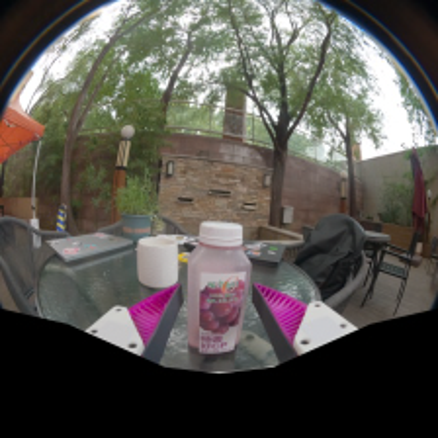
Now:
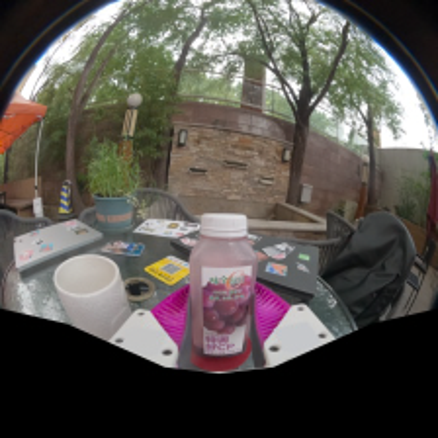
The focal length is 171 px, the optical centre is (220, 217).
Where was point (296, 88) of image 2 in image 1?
[274, 115]
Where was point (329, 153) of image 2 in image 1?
[308, 174]
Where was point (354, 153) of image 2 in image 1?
[333, 170]
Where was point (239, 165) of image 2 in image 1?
[223, 193]
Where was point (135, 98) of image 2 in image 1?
[128, 130]
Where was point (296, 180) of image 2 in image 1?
[277, 203]
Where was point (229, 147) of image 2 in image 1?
[213, 176]
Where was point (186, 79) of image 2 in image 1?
[171, 108]
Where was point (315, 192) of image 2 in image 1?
[297, 213]
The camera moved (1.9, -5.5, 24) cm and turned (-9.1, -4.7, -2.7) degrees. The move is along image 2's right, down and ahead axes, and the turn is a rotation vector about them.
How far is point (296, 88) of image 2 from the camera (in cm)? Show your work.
In image 1: (274, 115)
Lens distortion: too large to triangulate
Depth by eye ≈ 271.7 cm
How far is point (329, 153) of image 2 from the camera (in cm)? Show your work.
In image 1: (308, 174)
Lens distortion: too large to triangulate
Depth by eye ≈ 354.3 cm
